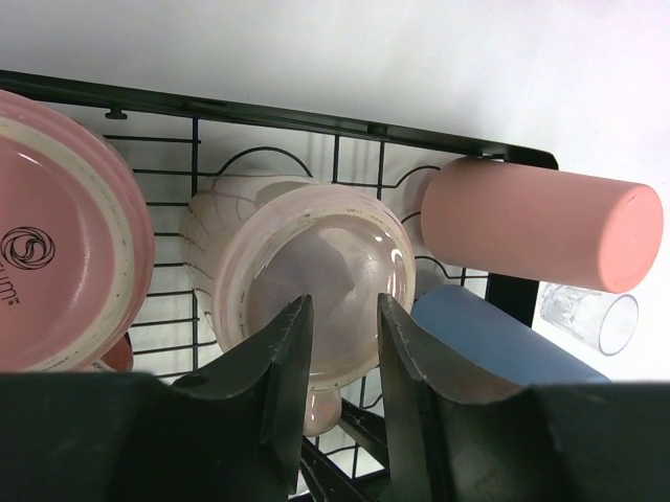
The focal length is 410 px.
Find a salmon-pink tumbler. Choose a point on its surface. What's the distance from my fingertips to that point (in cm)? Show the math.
Where the fingertips would meet: at (343, 304), depth ≈ 14.9 cm
Salmon-pink tumbler: at (517, 220), depth ≈ 24.3 cm
Forward = object depth - fingertip depth = 24.3 - 14.9 = 9.4 cm
Right of the fingertips ≈ 10.5 cm
Down from the fingertips ≈ -3.8 cm
Straight-line distance = √(forward² + right² + down²) = √(9.4² + 10.5² + (-3.8)²) = 14.6 cm
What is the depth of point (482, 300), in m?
0.314
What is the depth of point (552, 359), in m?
0.244
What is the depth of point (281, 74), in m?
0.265
